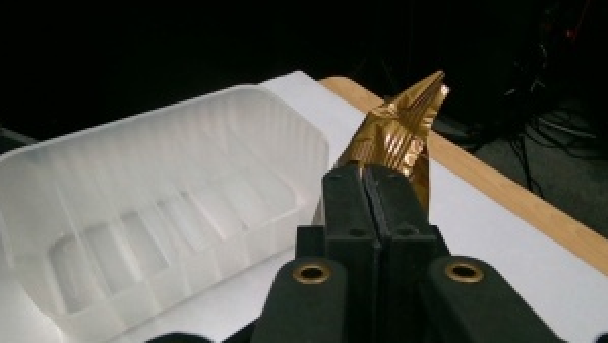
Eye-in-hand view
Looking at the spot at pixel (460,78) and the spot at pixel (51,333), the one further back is the spot at pixel (460,78).
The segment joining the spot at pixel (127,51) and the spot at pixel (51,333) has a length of 1.08 m.
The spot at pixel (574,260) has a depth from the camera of 0.38 m.
